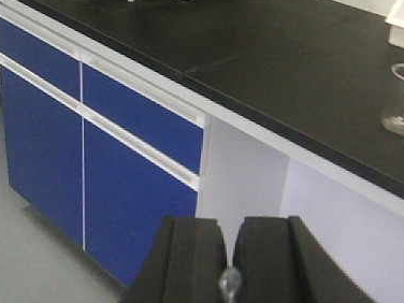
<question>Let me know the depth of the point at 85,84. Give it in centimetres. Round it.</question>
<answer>around 122cm</answer>
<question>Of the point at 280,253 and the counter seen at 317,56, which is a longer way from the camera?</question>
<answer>the counter seen at 317,56</answer>
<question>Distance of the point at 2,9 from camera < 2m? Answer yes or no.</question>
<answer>yes</answer>
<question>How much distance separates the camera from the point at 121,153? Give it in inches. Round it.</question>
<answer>around 48in</answer>
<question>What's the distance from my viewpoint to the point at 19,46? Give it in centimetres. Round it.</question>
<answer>around 138cm</answer>
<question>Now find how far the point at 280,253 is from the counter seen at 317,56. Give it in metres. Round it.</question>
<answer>around 1.01m</answer>
